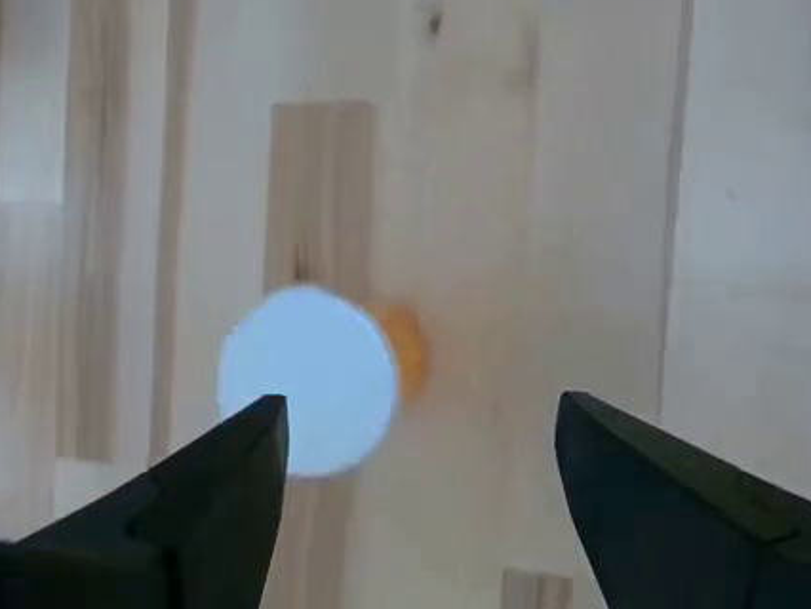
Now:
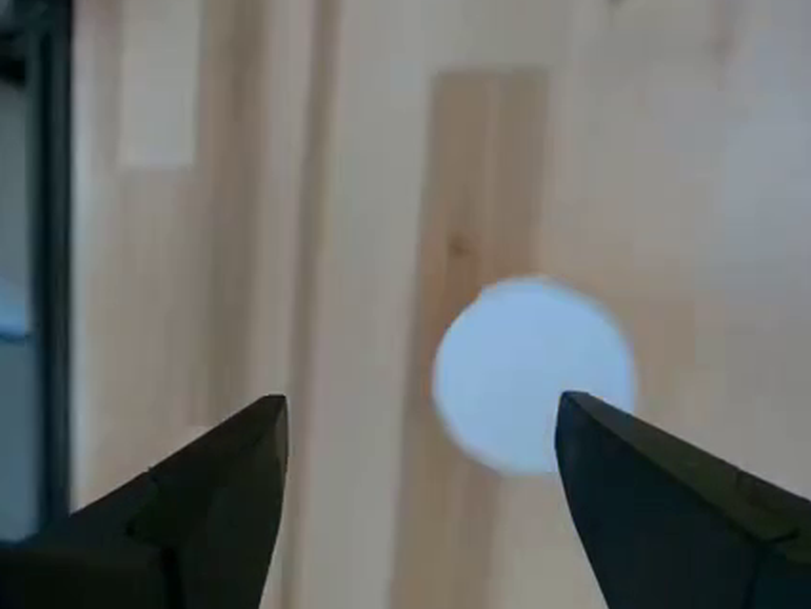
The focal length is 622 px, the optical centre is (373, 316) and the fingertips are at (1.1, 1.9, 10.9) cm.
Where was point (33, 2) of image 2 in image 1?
out of view
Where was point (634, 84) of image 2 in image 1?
[453, 108]
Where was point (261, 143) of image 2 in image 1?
[124, 176]
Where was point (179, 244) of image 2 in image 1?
[51, 277]
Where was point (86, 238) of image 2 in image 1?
out of view
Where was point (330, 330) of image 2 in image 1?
[188, 357]
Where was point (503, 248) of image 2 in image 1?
[342, 266]
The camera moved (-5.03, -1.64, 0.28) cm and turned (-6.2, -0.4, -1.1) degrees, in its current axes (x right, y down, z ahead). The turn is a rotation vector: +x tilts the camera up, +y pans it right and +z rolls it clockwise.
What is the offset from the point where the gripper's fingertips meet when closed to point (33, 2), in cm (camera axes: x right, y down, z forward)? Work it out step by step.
In image 1: out of view, so can't triangulate
Depth ≈ 23.1 cm
Right of the camera ≈ -12.8 cm
Down from the camera ≈ -11.8 cm
Offset = (right, down, depth) − fingertips = (-12.8, -11.8, 23.1) − (1.1, 1.9, 10.9) = (-13.9, -13.7, 12.2) cm
Would closing now pinch that exact spot? no
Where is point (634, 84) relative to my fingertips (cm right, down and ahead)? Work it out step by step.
In image 1: (453, 108)
Lens distortion: small
Without the rotation = (453, 108) rotated by (6.2, 0.4, 1.1) degrees = (466, 32)
Disparity in x = 466 − 634 = -168 px
Pixels from centre = 466 − 373 = 93 px
Depth = (focal length × move right − pixels from centre × move ahead) / disparity = (622 × (-5.03) − 93 × 0.28) / (-168) = (-3128.66 − 26.04) / (-168) = -3154.7 / (-168) = 18.8 cm
Right of the camera = (x − centre x) × depth / focal length = (634 − 373) × 18.8 / 622 = 7.9 cm
Down from the camera = (y − centre y) × depth / focal length = (84 − 316) × 18.8 / 622 = -7.0 cm
Offset = (right, down, depth) − fingertips = (7.9, -7.0, 18.8) − (1.1, 1.9, 10.9) = (6.8, -8.9, 7.9) cm
Would closing now pinch that exact spot? no
